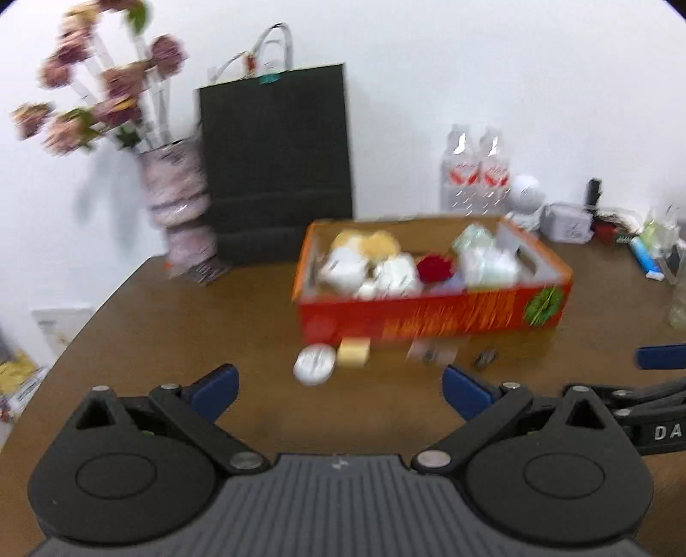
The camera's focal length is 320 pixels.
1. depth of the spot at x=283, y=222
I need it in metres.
0.522 metres.
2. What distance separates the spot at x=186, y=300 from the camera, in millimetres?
473 millimetres.
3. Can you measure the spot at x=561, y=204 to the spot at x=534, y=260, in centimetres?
33.0 centimetres.
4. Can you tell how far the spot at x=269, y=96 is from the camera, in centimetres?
42.4 centimetres.
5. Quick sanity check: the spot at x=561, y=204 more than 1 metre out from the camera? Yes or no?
No.
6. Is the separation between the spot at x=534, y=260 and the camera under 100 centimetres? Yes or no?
Yes.
